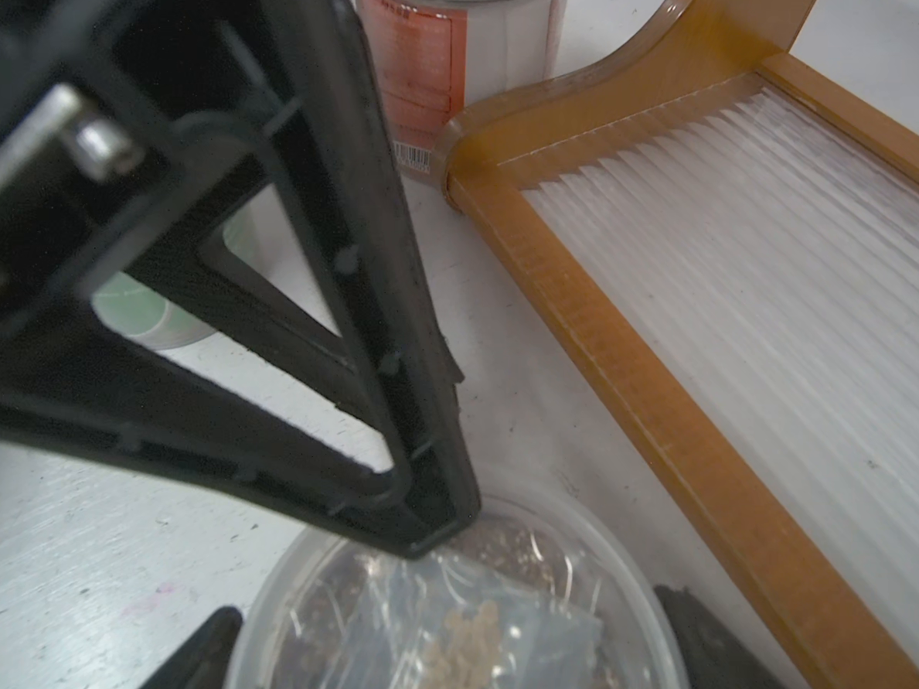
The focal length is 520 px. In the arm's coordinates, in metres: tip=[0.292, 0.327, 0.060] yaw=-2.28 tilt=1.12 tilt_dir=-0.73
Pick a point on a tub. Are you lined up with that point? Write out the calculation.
Tub: pixel (459, 673)
Going straight down, the gripper lands at: (437, 617)
Error right in the picture ≈ 0.003 m
Error up in the picture ≈ -0.008 m
Picture right, in the arm's axes = (cos(yaw), sin(yaw)) = (cos(-2.28), sin(-2.28)) = (-0.651, -0.759)
Picture up, in the arm's axes = (-sin(yaw), cos(yaw)) = (0.759, -0.651)
Move = error right × picture right + error up × picture up = 0.003 × (-0.651, -0.759) + (-0.008) × (0.759, -0.651) = (-0.008, 0.003) m
Goal = tip + move = (0.292, 0.327) + (-0.008, 0.003) = (0.284, 0.330) m
Distance to move = √((-0.008)² + 0.003²) = 0.009 m
Lined up (within 0.02 m)? 0.009 < 0.02, so yes
